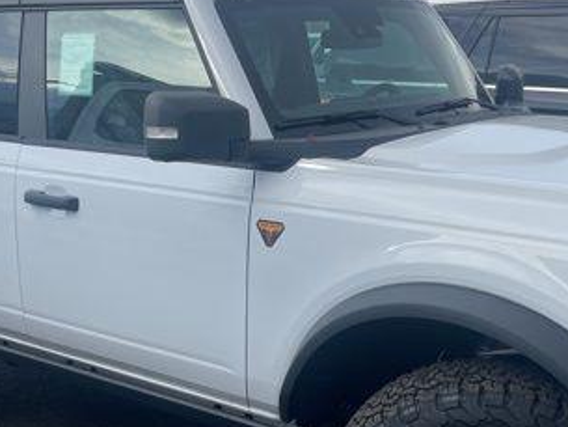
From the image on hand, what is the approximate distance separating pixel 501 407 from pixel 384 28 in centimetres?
182

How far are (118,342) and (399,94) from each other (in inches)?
52.7

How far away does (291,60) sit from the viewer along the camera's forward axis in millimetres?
3369

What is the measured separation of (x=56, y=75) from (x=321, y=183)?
1317 millimetres

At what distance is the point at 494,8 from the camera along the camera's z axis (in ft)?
21.1

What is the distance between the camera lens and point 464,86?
4003mm

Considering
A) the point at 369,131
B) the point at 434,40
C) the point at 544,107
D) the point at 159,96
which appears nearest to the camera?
the point at 159,96

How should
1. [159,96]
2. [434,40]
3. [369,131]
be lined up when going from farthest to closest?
1. [434,40]
2. [369,131]
3. [159,96]

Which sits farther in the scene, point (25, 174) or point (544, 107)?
point (544, 107)

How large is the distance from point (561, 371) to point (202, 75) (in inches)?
59.8

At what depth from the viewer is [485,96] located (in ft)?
13.6

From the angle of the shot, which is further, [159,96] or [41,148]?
[41,148]

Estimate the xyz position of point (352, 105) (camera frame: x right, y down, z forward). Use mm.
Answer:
(236, -368, 3401)

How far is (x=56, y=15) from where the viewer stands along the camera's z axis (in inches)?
146

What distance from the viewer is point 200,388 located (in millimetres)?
3238

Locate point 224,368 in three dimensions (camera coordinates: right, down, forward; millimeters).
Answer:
(-187, 486, 3109)

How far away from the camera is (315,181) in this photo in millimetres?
2864

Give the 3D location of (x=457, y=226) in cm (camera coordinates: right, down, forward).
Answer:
(45, 3, 258)

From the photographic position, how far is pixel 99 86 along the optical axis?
3.53 m

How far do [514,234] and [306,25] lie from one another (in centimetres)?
132

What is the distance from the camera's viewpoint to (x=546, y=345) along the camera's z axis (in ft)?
7.81

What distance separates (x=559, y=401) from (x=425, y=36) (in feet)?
6.58
